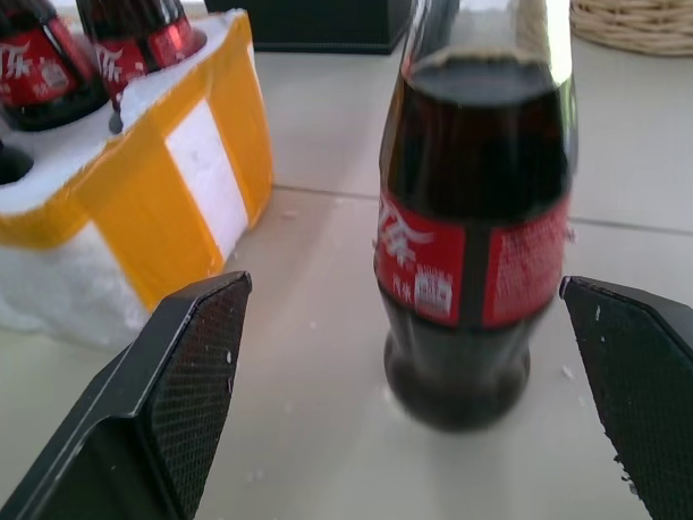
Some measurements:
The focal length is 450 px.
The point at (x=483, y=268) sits 11.4 centimeters from the camera.
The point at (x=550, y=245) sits 11.8 centimeters from the camera.
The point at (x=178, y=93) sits 19.1 centimeters from the camera.
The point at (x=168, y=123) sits 18.7 centimeters from the camera.
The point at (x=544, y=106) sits 9.4 centimeters from the camera.
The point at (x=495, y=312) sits 12.4 centimeters from the camera.
